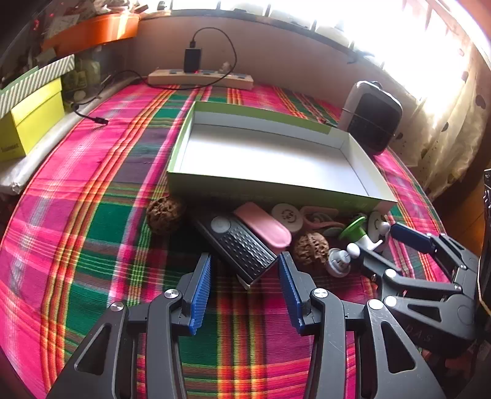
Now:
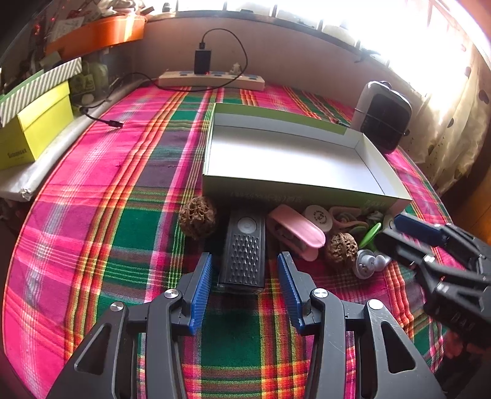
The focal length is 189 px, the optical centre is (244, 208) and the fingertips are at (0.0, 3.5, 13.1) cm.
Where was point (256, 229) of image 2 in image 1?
[229, 228]
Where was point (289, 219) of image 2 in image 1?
[254, 217]
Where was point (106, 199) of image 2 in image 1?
[85, 194]
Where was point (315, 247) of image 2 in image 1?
[279, 247]
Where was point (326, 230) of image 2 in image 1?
[294, 230]
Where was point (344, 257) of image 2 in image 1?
[313, 259]
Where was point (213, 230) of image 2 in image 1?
[178, 226]
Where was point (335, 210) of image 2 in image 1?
[307, 209]
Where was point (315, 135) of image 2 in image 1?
[298, 135]
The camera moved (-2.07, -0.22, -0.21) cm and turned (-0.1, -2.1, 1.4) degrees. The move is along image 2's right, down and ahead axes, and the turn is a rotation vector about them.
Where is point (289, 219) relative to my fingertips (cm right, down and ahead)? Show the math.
Same point in image 1: (254, 217)
Lens distortion: small
With the camera's turn undone = (254, 217) rotated by (0.1, 2.1, -1.4) degrees = (261, 216)
Parallax in x = 261 - 289 = -28 px
Pixels from centre = 261 - 244 = 17 px
Depth = (focal length * move right - pixels from centre * move ahead) / parallax = (189 * (-2.07) - 17 * (-0.21)) / (-28) = (-391.23 - (-3.57)) / (-28) = -387.66 / (-28) = 13.8 cm
Right of the camera = (x - centre x) * depth / focal length = (289 - 244) * 13.8 / 189 = 3.3 cm
Down from the camera = (y - centre y) * depth / focal length = (219 - 208) * 13.8 / 189 = 0.8 cm
Offset = (right, down, depth) - fingertips = (3.3, 0.8, 13.8) - (0.0, 3.5, 13.1) = (3.3, -2.7, 0.7) cm
Would the fingertips close on that exact spot? no
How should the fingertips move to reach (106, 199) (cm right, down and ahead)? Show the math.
Same point in image 1: (85, 194)
Lens distortion: too large to triangulate
Depth ~ 14.0 cm
Right of the camera ~ -12.7 cm
Down from the camera ~ -0.8 cm
Offset = (right, down, depth) - fingertips = (-12.7, -0.8, 14.0) - (0.0, 3.5, 13.1) = (-12.7, -4.3, 0.9) cm
Would the fingertips close on that exact spot? no
